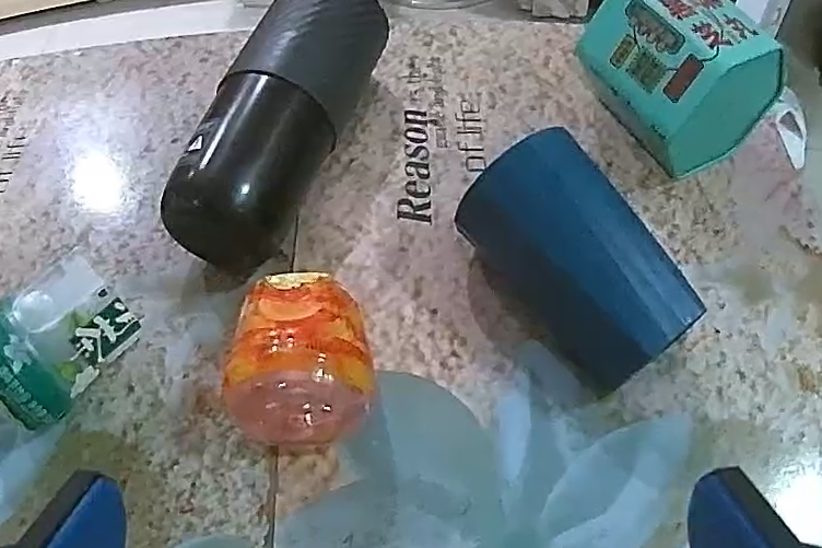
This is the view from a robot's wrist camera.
Which side edge of the image is the teal printed box near (680,84) close to, right or left?
right

Should the camera swing right or left to bring the teal printed box near (680,84) toward the centre of the view?
right

If a vertical line swept across the image from left to right, which would it hit last: the dark blue ribbed cup near (576,259) or the black flask near (276,133)?
the dark blue ribbed cup

To start with the leftmost of the two items in the image, which should the arm pick up, the black flask near (276,133) or the dark blue ribbed cup near (576,259)?
the black flask

After a quarter turn clockwise of the image, which of the dark blue ribbed cup near (576,259) or the black flask near (276,133) lies closer to the right edge?
the black flask

